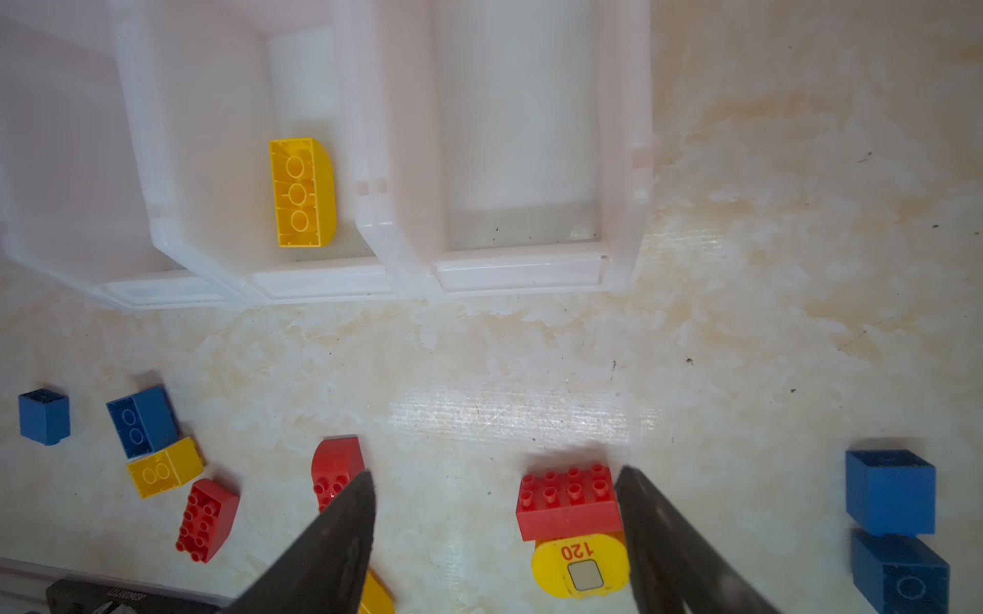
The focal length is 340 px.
### For the fingers to point straight at the yellow lego at (298, 156), how much horizontal and vertical travel is needed? Tell me briefly.
Correction is 124 mm left and 62 mm up.

### how far from the blue brick at (899, 572) are the gripper tips right now
Tell me briefly.
Roughly 265 mm.

### How far away from the viewer does the blue block at (889, 478) sit? Tell me briefly.
About 192 mm from the camera.

### L/R offset to the blue block at (889, 478) from the tips? Tell me briefly.
Around 222 mm right.

### How far in the gripper's pointing direction does the yellow lego at (298, 156) lie beyond the fingertips? Tell me briefly.
About 175 mm along the axis.

